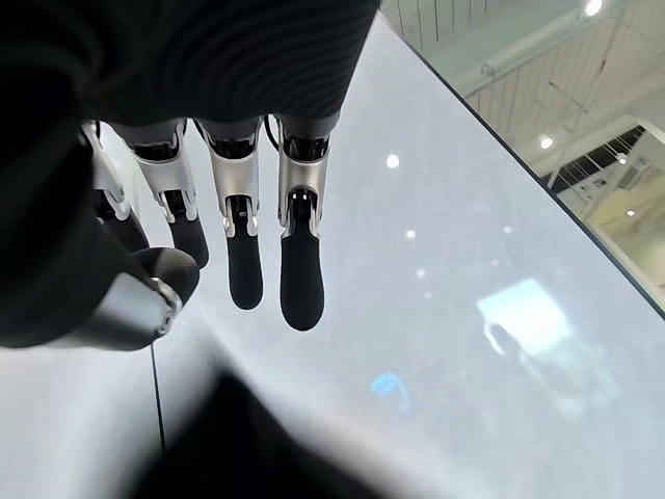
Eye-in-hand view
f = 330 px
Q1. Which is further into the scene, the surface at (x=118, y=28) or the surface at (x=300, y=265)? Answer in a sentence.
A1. Of the two, the surface at (x=118, y=28) and the surface at (x=300, y=265), the farther is the surface at (x=300, y=265).

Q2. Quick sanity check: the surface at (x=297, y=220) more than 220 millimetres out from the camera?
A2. No

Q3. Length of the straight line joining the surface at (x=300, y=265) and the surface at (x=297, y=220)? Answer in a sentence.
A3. The surface at (x=300, y=265) and the surface at (x=297, y=220) are 17 millimetres apart.

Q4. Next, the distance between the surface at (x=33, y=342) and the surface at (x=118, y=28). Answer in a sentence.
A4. The direct distance between the surface at (x=33, y=342) and the surface at (x=118, y=28) works out to 77 millimetres.

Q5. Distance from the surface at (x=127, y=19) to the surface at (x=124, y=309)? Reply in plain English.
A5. Straight-line distance, the surface at (x=124, y=309) to the surface at (x=127, y=19): 76 millimetres.

